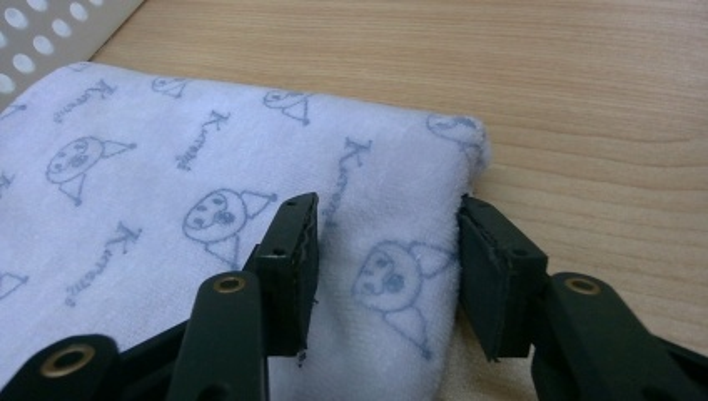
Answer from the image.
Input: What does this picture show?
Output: A dark two-fingered gripper is positioned around the edge of a folded white cloth with blue-grey drawings, on a light wood-grain surface beside a pale perforated object.
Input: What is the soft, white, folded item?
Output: It is a folded cloth that looks like a towel.
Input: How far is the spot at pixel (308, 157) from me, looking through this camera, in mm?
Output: 93 mm.
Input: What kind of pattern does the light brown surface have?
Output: It has a wood-grain pattern.
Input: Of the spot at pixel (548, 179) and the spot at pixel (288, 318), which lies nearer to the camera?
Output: The spot at pixel (288, 318).
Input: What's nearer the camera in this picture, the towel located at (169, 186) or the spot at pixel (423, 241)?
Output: The spot at pixel (423, 241).
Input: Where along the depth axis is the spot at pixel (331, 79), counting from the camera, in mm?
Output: 167 mm.
